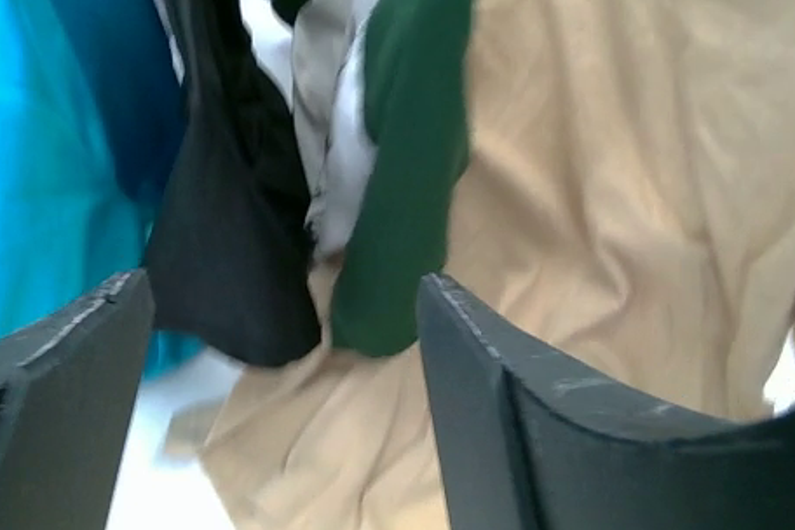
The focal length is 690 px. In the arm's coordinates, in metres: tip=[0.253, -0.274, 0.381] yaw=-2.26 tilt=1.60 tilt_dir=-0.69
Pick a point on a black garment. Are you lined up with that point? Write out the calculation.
Black garment: pixel (227, 255)
Where the gripper would land, going straight down: below the picture
Offset right in the picture: about -0.034 m
Offset up in the picture: about 0.115 m
Picture right, in the arm's axes = (cos(yaw), sin(yaw)) = (cos(-2.26), sin(-2.26)) = (-0.636, -0.772)
Picture up, in the arm's axes = (-sin(yaw), cos(yaw)) = (0.772, -0.636)
Move = offset right * picture right + offset up * picture up = -0.034 * (-0.636, -0.772) + 0.115 * (0.772, -0.636) = (0.110, -0.047) m
Goal = tip + move = (0.253, -0.274) + (0.110, -0.047) = (0.363, -0.321) m
Distance to move = sqrt(0.110^2 + (-0.047)^2) = 0.120 m
Lined up (within 0.02 m)? 0.120 >= 0.02, so no
